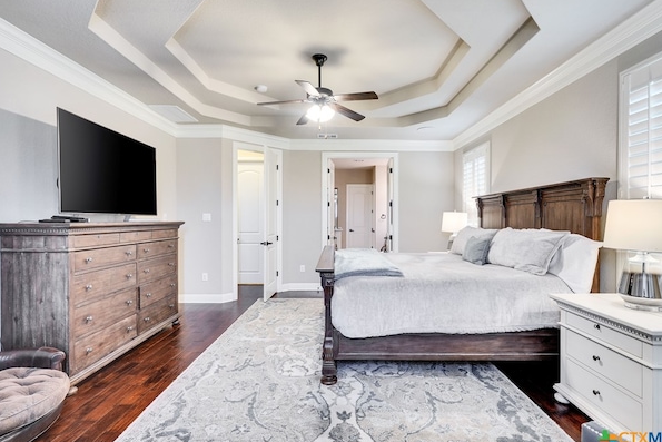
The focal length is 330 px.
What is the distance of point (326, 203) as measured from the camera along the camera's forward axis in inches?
219

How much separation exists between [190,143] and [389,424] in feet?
14.5

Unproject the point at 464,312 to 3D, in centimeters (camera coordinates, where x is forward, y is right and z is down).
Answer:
(234, 97, 66)

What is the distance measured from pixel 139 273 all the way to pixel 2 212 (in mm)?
1045

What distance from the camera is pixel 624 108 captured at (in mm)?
2253

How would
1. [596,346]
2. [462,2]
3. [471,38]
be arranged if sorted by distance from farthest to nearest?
[471,38] > [462,2] > [596,346]

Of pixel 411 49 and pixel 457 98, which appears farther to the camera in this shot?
pixel 457 98

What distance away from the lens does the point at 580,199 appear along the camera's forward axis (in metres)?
2.53

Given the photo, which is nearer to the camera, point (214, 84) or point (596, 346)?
point (596, 346)

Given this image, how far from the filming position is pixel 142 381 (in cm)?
244

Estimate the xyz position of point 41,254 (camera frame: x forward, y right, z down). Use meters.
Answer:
(2.23, -1.95, 0.23)

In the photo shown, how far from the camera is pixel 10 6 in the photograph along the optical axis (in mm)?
2097

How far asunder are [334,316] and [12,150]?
103 inches

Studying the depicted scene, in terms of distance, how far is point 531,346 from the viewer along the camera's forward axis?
235cm

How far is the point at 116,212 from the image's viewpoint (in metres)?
3.08

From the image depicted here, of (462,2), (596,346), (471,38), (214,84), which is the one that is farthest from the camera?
(214,84)

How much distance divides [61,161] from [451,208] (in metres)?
5.09

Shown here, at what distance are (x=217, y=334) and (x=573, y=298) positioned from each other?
3146 millimetres

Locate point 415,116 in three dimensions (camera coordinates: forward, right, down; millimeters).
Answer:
(4598, 1199, -1477)

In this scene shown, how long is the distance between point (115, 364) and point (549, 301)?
3440mm

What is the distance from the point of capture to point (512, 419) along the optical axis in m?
1.89

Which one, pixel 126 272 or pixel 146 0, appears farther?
pixel 126 272

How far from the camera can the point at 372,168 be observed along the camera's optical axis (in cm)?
862
